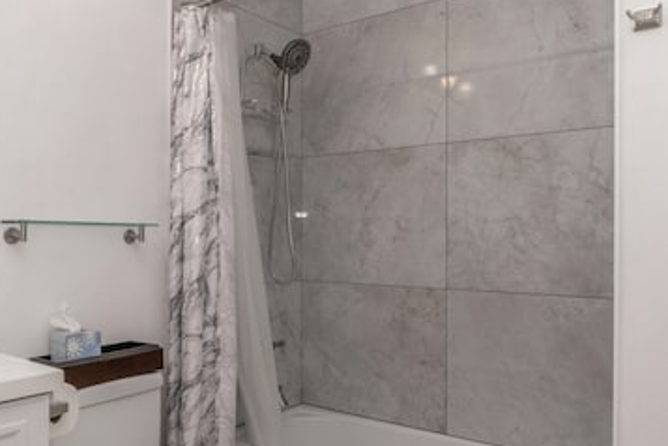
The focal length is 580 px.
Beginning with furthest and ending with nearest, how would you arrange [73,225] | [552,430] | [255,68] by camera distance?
[255,68] > [552,430] > [73,225]

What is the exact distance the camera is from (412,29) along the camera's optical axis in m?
2.57

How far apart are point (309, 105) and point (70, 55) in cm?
124

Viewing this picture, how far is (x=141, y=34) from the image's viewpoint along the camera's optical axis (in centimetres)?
214

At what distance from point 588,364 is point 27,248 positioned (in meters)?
1.99

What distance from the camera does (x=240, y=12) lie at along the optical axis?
258cm

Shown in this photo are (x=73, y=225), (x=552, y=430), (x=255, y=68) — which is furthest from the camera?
(x=255, y=68)

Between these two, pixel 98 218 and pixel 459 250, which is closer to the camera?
pixel 98 218

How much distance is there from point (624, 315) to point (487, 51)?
143 cm

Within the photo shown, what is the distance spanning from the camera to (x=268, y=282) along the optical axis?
272 cm

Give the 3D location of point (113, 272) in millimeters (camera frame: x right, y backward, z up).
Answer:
(-794, -2003, -178)

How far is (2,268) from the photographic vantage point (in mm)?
1688

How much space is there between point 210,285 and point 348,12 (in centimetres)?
151

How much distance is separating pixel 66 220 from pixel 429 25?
168cm

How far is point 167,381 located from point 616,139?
1641mm

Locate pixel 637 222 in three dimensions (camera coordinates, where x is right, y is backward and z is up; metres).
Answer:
(0.62, -1.24, 0.00)

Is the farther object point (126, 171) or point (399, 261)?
point (399, 261)

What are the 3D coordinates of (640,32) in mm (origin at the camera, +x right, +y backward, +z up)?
(630, -1263, 392)

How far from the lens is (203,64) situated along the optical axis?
2.10m

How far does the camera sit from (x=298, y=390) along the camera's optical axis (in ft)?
9.32

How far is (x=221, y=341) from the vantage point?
6.70ft

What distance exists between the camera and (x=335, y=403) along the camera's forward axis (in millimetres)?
2744

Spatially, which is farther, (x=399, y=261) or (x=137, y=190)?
(x=399, y=261)
